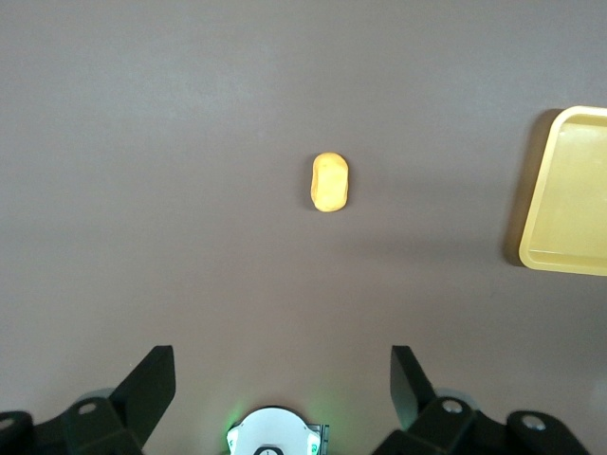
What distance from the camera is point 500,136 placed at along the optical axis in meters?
0.581

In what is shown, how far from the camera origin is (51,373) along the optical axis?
29.08 inches

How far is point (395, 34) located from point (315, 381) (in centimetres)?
62.2

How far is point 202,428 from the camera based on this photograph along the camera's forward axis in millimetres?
756

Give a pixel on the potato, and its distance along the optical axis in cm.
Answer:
[330,181], 56.1 cm

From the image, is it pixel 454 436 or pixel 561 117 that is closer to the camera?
pixel 454 436

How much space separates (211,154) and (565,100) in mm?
567

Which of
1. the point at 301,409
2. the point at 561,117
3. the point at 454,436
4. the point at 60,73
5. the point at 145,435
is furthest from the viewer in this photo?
the point at 301,409

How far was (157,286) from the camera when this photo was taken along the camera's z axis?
2.221 ft

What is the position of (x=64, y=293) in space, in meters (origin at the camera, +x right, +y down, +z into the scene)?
(-0.457, 0.117, 0.690)

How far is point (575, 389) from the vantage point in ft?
2.258

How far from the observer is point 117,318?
27.49 inches

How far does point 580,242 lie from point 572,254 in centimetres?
2.4

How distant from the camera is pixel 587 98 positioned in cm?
56.2

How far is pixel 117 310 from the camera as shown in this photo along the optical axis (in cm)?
69.4

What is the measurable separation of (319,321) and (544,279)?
40.4cm

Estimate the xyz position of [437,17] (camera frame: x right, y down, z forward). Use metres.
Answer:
(0.195, -0.318, 0.541)

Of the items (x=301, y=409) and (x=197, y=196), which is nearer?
(x=197, y=196)
